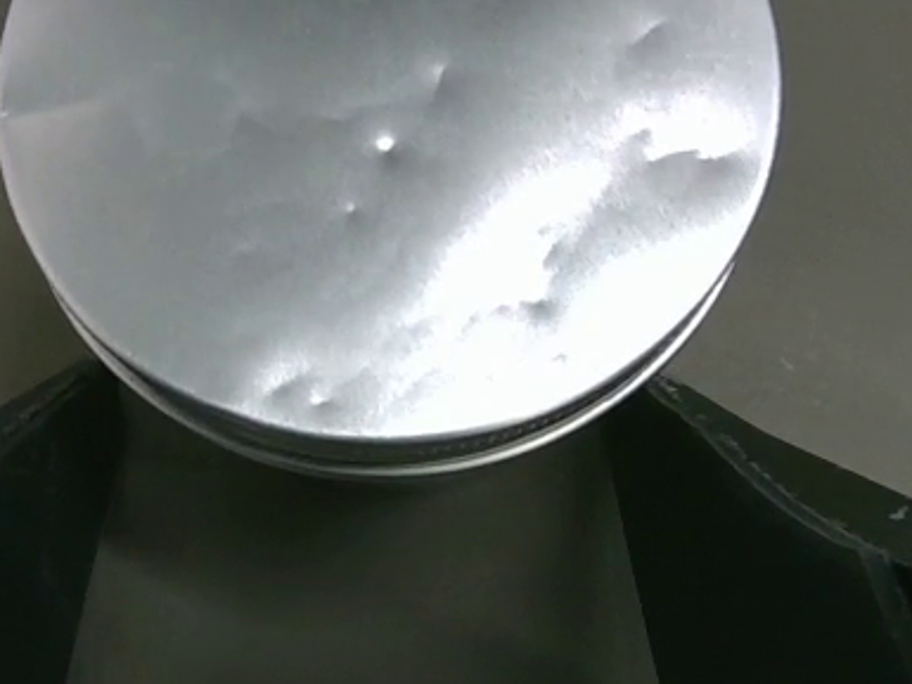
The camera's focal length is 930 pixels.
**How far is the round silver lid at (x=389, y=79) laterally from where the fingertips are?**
Right by 0.3 cm.

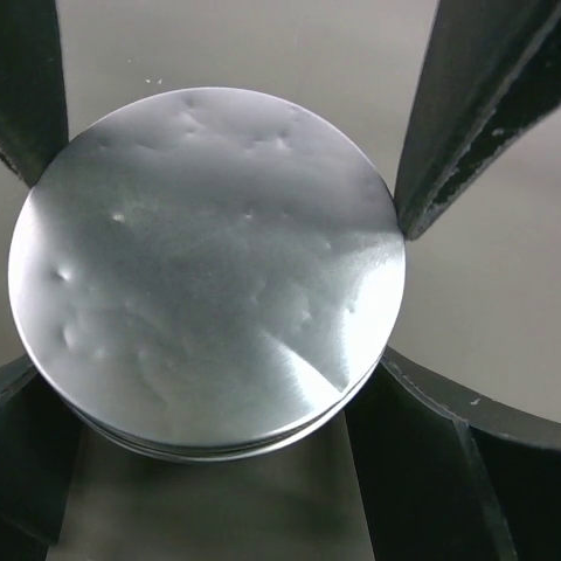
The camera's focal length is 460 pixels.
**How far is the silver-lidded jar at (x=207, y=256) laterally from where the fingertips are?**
Left by 0.2 cm.

